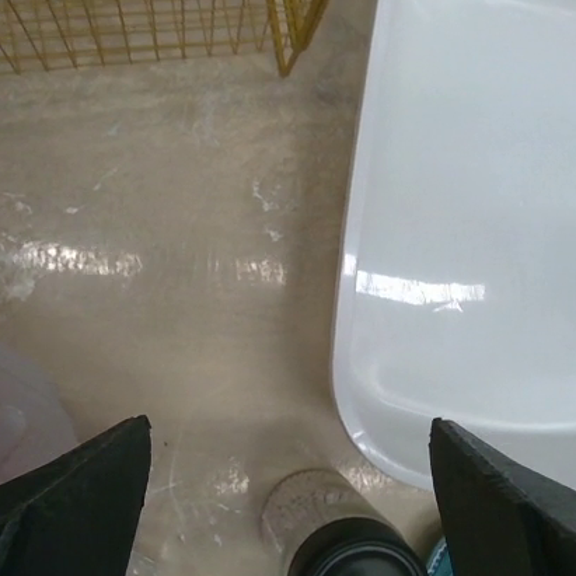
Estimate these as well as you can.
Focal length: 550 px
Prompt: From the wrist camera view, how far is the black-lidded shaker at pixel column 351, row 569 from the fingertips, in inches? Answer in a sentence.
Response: The gap between the jaw tips and the black-lidded shaker at pixel column 351, row 569 is about 4.4 in.

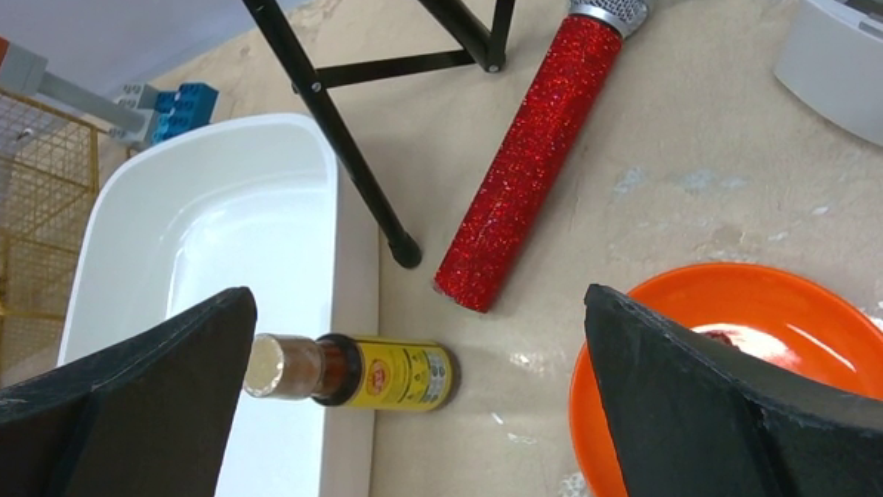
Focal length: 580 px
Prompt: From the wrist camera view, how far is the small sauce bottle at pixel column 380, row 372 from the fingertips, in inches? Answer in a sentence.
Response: The gap between the jaw tips and the small sauce bottle at pixel column 380, row 372 is about 6.2 in.

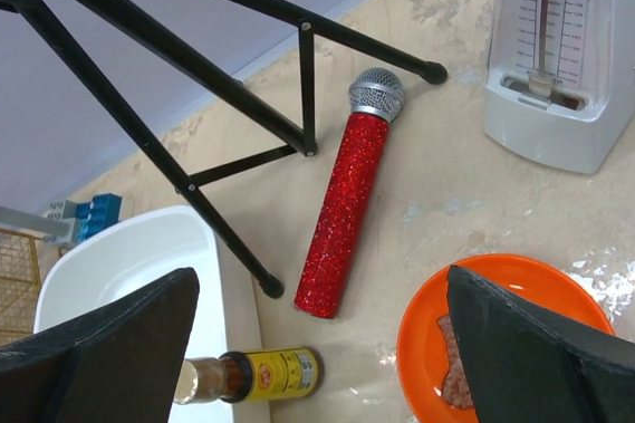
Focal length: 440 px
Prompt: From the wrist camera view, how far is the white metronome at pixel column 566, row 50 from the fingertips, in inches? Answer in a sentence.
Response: The gap between the jaw tips and the white metronome at pixel column 566, row 50 is about 8.4 in.

